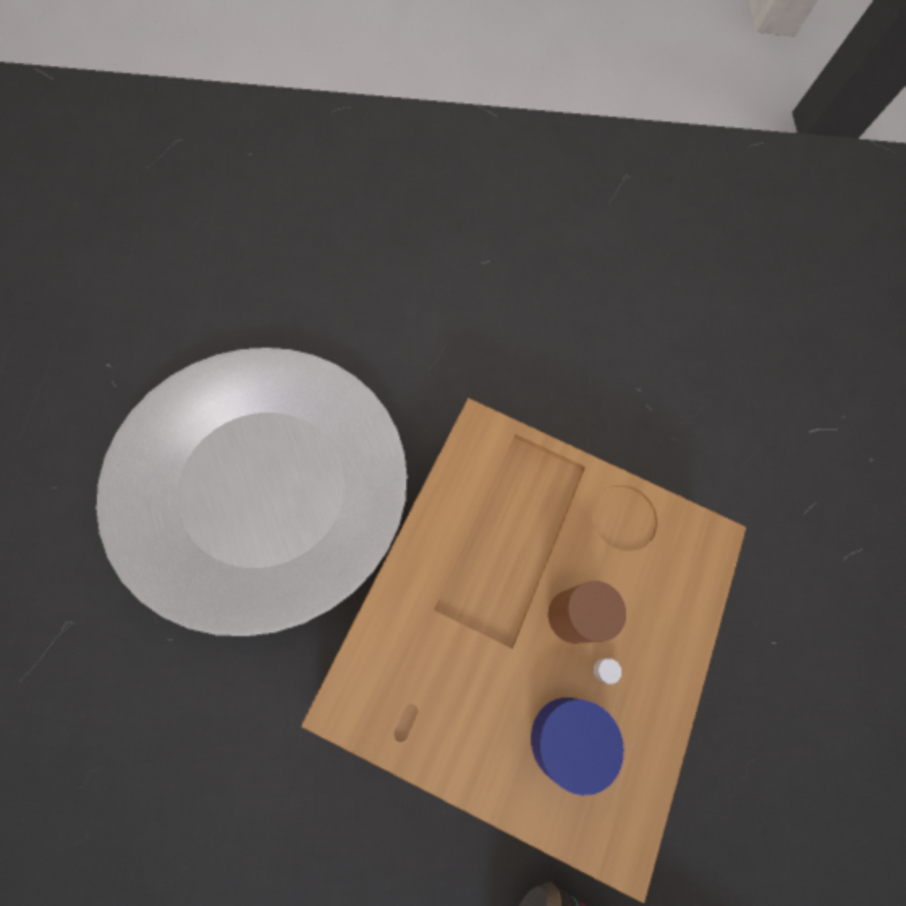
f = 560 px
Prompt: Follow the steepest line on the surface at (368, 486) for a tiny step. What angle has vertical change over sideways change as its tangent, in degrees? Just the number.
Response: 23

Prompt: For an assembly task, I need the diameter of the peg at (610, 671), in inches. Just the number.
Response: 0.4

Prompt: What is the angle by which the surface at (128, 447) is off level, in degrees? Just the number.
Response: 23

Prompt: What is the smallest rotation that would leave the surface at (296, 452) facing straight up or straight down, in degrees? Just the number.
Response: 0

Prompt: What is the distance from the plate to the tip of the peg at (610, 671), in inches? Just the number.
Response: 0.3

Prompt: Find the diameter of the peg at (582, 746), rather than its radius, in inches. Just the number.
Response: 1.4

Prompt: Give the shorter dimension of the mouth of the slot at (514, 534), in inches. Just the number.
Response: 1.7

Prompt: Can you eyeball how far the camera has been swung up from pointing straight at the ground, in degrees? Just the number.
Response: 21

